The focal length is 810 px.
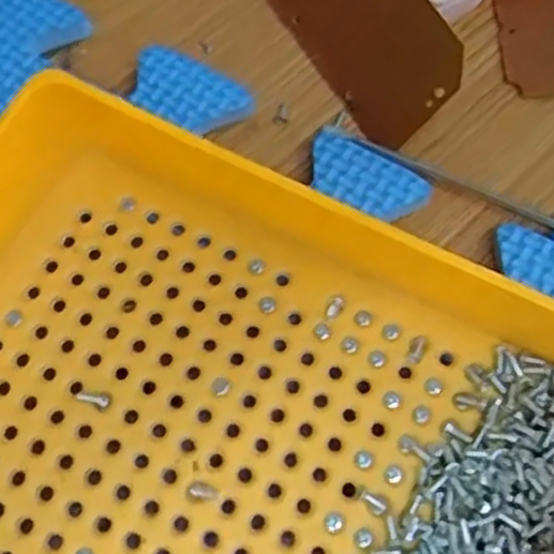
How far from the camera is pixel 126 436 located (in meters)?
0.18

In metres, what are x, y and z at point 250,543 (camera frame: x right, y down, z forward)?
(-0.005, 0.054, 0.172)

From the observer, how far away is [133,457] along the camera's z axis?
0.18 meters

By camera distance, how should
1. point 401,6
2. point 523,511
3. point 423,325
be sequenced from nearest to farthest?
point 523,511, point 423,325, point 401,6

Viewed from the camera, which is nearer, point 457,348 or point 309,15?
point 457,348

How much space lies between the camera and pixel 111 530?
0.576 ft

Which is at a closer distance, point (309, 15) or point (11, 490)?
point (11, 490)

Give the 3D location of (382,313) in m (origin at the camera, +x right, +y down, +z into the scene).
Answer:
(0.024, 0.008, 0.185)

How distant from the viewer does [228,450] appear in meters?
0.18

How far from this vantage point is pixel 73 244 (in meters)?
0.20

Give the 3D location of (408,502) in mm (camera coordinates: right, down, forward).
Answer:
(28, 47, 170)

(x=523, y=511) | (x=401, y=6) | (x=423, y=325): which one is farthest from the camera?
(x=401, y=6)

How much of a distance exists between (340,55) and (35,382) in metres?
0.12

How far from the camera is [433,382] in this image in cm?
18.0

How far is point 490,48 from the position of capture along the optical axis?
230 mm

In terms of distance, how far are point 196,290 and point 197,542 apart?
55 millimetres

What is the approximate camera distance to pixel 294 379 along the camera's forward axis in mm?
183

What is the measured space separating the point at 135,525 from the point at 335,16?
14.3 centimetres

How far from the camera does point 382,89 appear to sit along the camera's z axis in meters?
0.22

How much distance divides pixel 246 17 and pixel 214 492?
141 mm

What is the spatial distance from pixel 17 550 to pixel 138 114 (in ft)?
0.30

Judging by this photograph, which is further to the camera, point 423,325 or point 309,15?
point 309,15
